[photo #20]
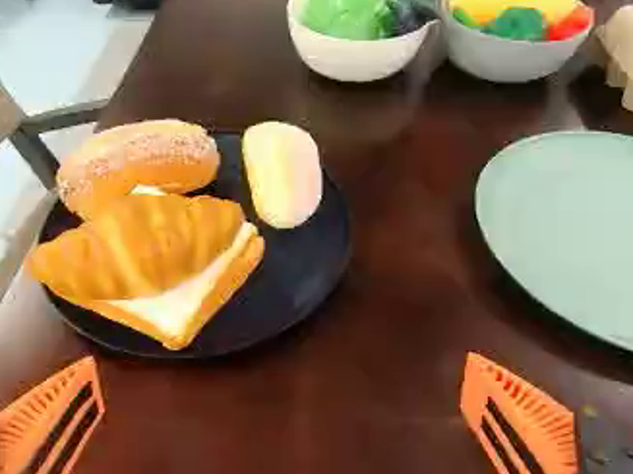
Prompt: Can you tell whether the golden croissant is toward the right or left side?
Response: left

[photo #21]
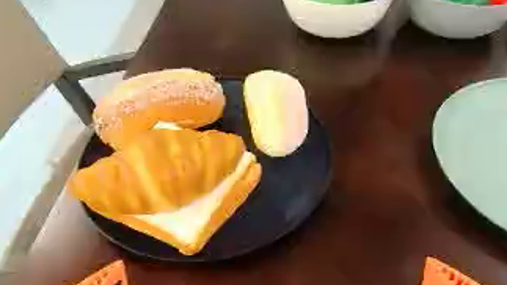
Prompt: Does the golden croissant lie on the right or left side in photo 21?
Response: left

